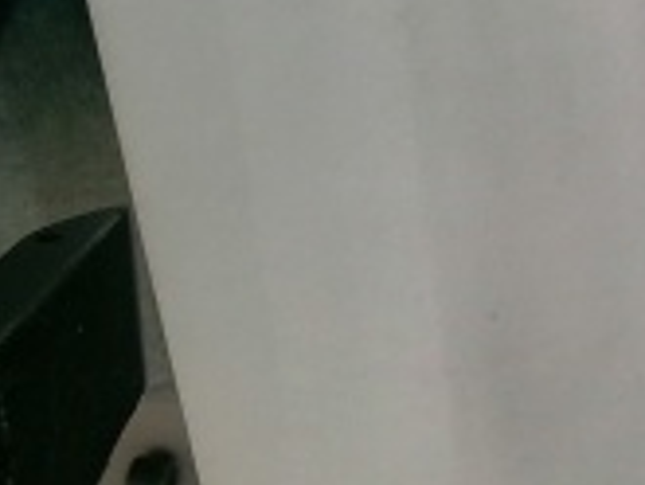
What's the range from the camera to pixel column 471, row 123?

It's about 20.2cm away.

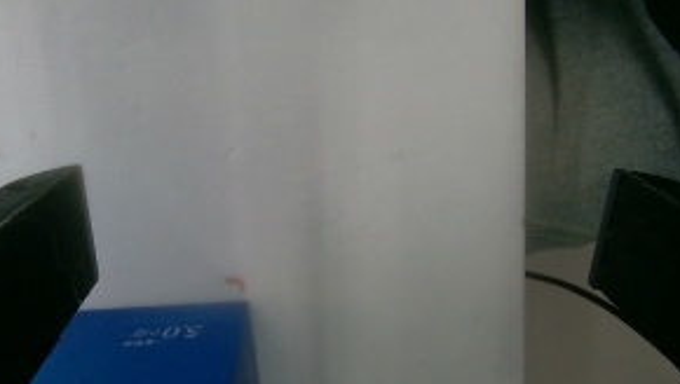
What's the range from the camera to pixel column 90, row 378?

It's about 19.9cm away.

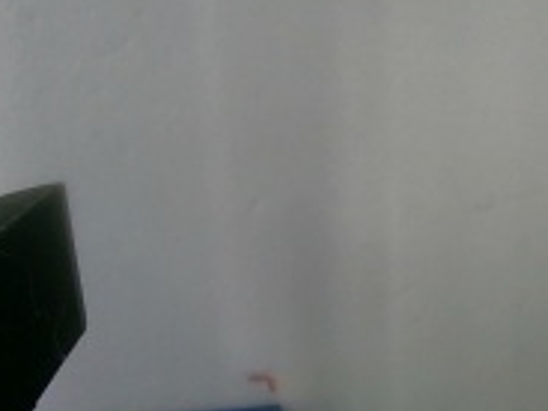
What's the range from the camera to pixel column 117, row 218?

It's about 22.5cm away.

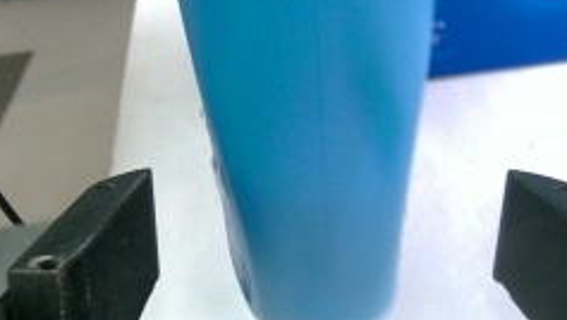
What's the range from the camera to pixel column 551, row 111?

It's about 28.4cm away.

